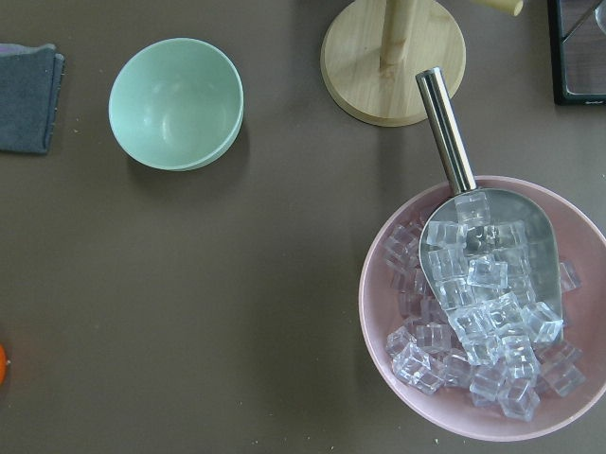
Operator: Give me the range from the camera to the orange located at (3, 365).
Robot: About 0.448 m from the camera.
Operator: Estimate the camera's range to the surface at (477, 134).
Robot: 0.448 m or so.
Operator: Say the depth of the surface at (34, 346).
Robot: 0.461 m, roughly.
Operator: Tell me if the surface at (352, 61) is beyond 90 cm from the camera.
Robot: No.
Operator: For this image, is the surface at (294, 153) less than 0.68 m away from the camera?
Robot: Yes.
